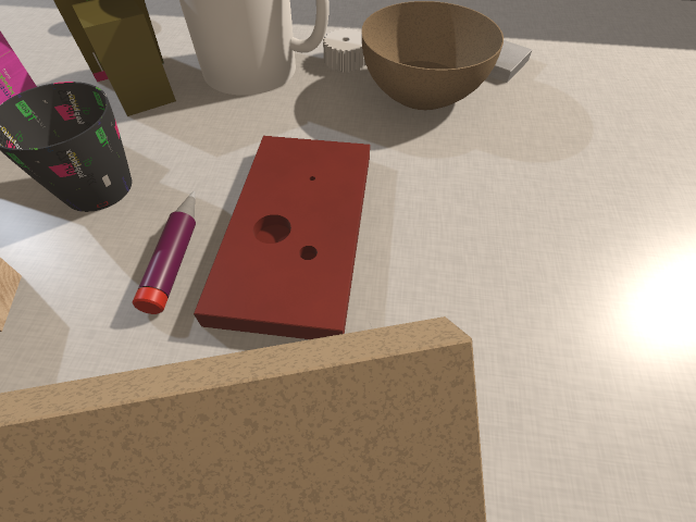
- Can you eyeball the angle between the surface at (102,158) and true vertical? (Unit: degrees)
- 10°
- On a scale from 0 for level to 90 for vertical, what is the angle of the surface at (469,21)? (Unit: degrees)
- 84°
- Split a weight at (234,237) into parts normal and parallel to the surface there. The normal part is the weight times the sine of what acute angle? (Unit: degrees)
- 90°
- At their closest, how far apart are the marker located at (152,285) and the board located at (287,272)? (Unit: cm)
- 2.1 cm
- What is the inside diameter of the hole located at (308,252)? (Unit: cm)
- 1.1 cm
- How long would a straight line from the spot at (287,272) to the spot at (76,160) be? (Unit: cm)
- 13.9 cm
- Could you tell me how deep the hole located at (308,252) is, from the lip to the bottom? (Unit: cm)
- 0.7 cm
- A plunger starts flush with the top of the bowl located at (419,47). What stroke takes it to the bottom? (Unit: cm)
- 4.2 cm
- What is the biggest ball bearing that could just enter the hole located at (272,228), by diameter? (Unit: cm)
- 2.3 cm
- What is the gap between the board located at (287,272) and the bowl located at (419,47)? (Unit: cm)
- 5.3 cm
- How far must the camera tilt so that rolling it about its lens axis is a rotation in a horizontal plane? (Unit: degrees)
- 36°
